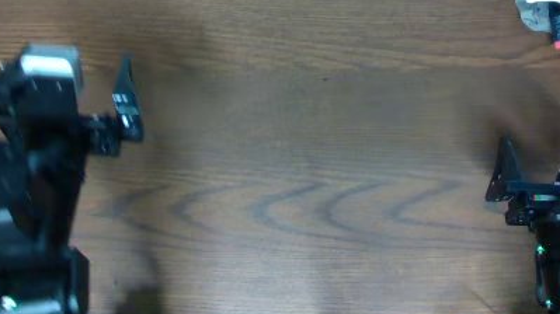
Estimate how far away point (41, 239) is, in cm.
50.1
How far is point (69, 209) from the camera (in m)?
0.558
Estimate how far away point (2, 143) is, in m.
0.489
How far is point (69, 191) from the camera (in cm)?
56.2
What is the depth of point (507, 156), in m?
0.736
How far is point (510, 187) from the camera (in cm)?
70.4
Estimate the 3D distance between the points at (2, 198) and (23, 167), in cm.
2.7
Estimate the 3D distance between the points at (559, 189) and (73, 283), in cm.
50.9
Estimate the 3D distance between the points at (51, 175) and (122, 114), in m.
0.089
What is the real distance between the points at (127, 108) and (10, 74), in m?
0.112
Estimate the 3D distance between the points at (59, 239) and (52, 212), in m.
0.023
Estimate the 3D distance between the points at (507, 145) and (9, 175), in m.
0.538
